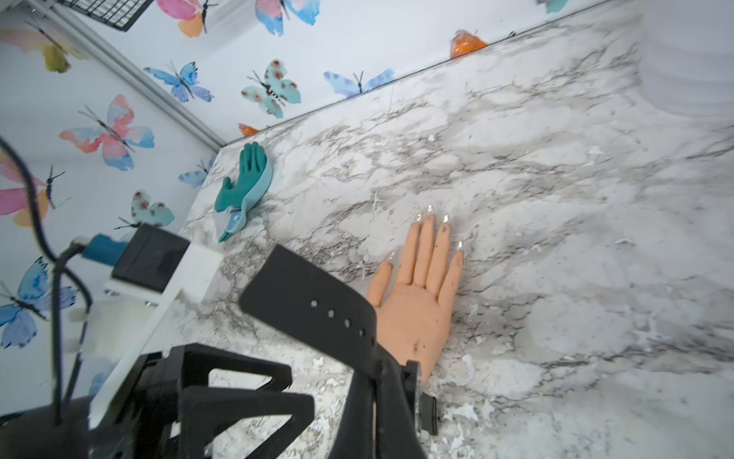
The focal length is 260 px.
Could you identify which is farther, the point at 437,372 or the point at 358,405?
the point at 437,372

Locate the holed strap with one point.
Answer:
[315, 307]

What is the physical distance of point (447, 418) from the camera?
8.70 inches

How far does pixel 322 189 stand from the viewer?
16.92 inches

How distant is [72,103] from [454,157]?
0.741 meters

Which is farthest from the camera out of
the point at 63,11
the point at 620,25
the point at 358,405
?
the point at 63,11

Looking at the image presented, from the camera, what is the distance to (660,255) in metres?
0.203

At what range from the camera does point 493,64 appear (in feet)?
1.223

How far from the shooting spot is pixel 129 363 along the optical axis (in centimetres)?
12.7

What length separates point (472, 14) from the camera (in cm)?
39.3

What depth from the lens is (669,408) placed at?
16.9 cm

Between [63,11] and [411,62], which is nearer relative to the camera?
[411,62]

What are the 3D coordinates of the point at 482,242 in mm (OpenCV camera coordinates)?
(120, 12, 271)

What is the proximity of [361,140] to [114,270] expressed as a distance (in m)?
0.365

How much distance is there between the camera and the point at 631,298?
19.9cm

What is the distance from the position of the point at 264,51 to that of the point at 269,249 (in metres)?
0.360

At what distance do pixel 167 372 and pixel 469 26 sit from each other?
1.739ft

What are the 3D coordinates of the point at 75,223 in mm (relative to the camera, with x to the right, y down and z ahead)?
(-573, -10, 511)
